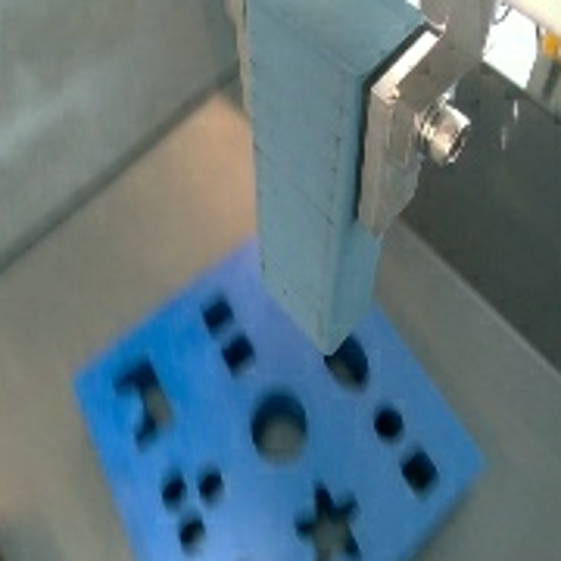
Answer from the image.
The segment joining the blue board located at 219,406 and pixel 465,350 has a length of 22.5 cm.
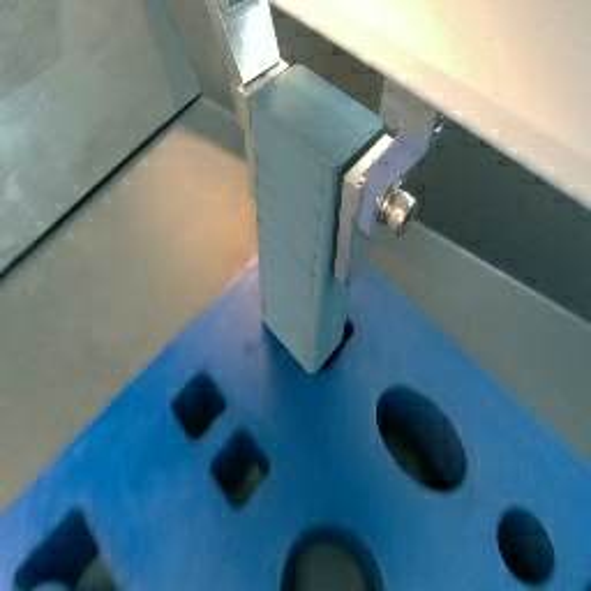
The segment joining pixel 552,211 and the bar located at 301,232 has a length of 19.9 cm.
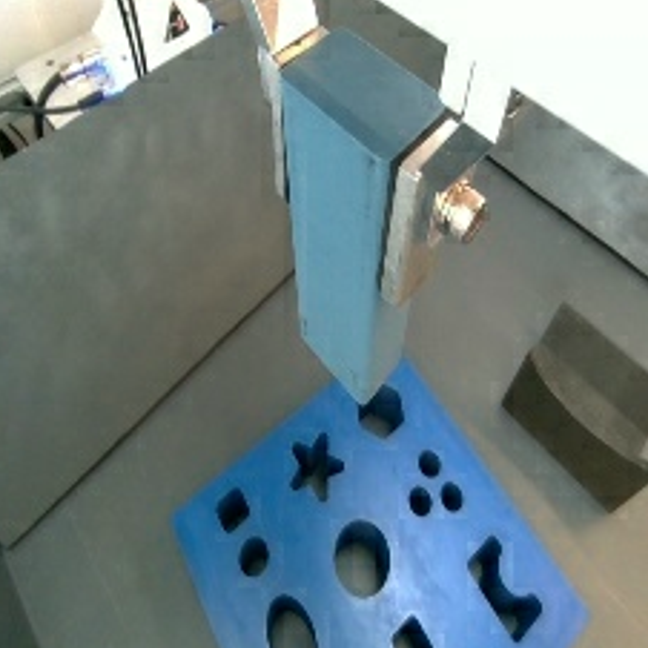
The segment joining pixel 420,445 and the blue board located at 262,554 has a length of 14.8 cm.
